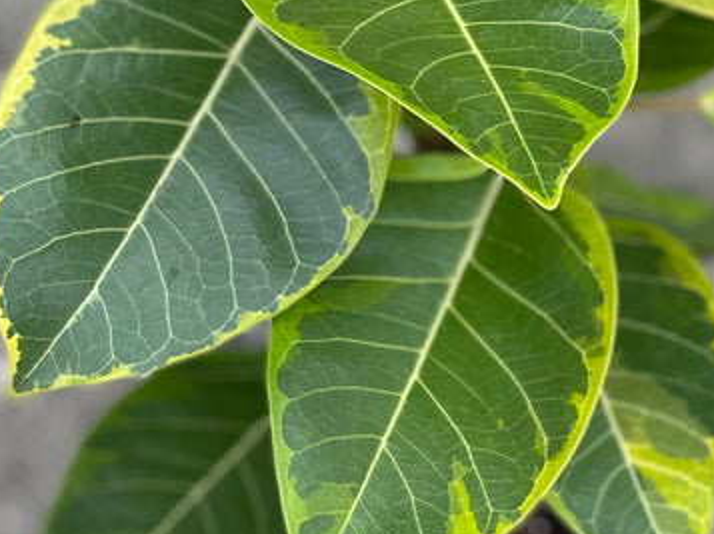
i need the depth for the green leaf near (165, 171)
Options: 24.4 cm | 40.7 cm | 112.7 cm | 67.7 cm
67.7 cm
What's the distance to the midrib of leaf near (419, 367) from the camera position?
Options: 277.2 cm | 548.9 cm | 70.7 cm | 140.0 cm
70.7 cm
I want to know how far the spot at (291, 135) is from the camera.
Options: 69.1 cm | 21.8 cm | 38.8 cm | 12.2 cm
69.1 cm
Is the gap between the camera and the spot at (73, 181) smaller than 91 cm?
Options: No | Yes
Yes
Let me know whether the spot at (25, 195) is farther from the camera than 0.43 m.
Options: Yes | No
Yes
